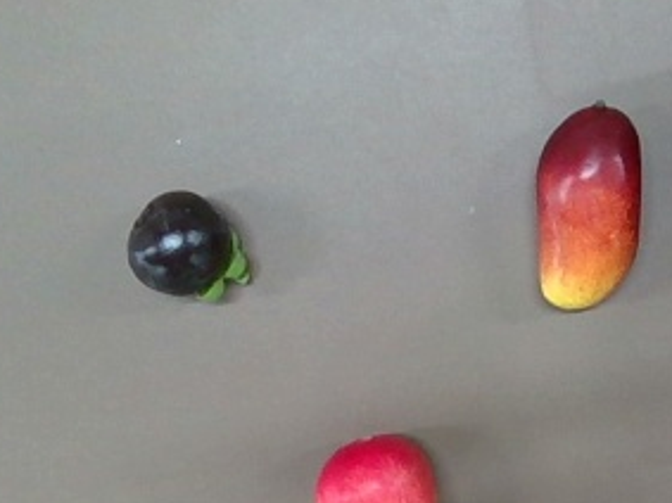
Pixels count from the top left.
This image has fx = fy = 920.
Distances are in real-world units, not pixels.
The direct distance between the spot at [222, 122] and the spot at [511, 164] works out to 182 mm.
The range from the camera to the spot at [535, 347] is 592 mm.
By my estimate, the spot at [658, 22] is 564 mm from the camera.
The spot at [8, 283] sits 640 mm from the camera.
